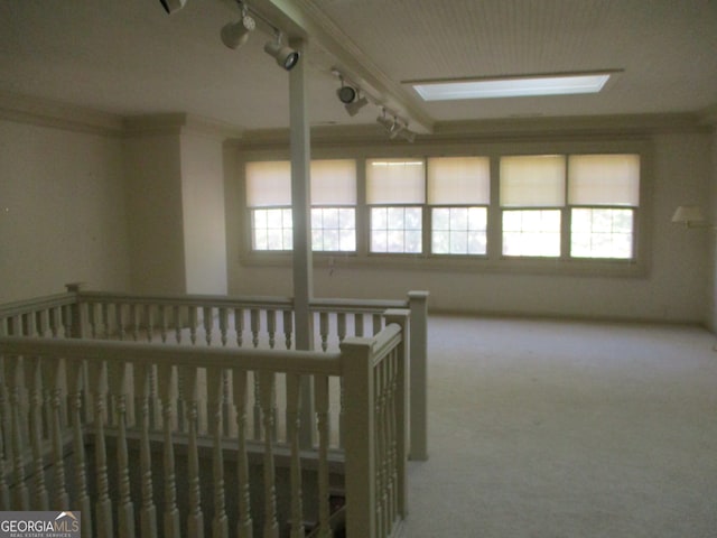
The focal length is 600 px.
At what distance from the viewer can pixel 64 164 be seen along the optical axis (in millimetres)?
6711

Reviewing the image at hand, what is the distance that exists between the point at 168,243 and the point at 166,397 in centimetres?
563

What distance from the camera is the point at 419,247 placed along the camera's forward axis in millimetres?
8953

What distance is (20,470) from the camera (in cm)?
265

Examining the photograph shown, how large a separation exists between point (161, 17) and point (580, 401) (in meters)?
4.05

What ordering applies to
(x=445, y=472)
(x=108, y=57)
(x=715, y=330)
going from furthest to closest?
(x=715, y=330) > (x=108, y=57) > (x=445, y=472)

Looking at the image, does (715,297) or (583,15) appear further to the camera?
(715,297)

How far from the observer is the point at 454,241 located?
8.80m

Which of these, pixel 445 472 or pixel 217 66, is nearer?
pixel 445 472

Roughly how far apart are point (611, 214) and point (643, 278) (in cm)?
95

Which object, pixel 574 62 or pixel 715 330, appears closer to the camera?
pixel 574 62

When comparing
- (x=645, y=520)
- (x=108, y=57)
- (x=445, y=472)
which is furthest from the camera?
(x=108, y=57)

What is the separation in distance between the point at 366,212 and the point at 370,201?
0.18m

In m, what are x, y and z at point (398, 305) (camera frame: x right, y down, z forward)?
(0.23, 0.22, 3.54)

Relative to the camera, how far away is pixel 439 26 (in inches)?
152

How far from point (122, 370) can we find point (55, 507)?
831 mm

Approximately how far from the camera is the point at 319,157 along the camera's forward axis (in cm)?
913

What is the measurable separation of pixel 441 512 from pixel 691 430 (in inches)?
84.0

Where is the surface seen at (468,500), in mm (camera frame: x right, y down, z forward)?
(581, 1218, 3156)

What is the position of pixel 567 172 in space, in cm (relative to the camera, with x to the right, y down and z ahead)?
(284, -132, 816)

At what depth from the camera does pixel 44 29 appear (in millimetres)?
3898

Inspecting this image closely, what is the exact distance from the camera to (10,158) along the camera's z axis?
5996 mm

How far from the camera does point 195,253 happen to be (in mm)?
7867
